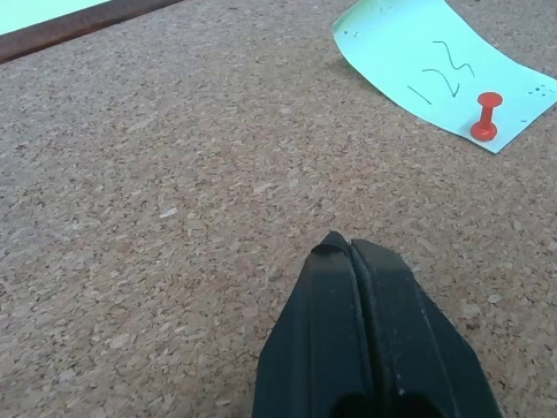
### I'm wondering how far the red pushpin @ x=483, y=119 is from the point at x=329, y=244. [cm] A rough figure will do. Return JSON.
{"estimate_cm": 7}

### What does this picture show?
A closed dark gripper is in front of a brown speckled board, where a light blue-green paper note with dark squiggles is held by a red pushpin.

### Would you say the point at x=329, y=244 is behind the red pushpin @ x=483, y=119, depth-wise, from the camera's view? Return JSON.
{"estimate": false}

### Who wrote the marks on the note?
The photo doesn't show that.

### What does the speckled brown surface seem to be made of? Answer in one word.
Cork

